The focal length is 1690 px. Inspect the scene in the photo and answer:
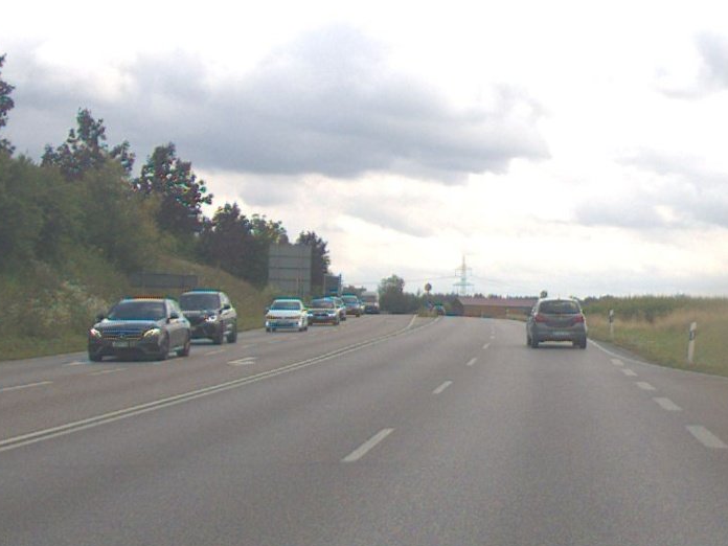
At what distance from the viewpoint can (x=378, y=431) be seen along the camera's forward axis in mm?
19350

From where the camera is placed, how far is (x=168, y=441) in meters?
18.4

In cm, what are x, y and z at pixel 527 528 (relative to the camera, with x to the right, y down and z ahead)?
(109, 164, 1128)

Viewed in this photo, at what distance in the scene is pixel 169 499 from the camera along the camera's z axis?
43.1 ft

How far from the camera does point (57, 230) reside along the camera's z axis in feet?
224

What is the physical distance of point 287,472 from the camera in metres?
15.0

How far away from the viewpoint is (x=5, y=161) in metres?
61.9

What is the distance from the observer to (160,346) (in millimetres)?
42623

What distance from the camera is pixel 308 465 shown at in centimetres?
1554

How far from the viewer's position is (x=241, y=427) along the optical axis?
67.0 ft
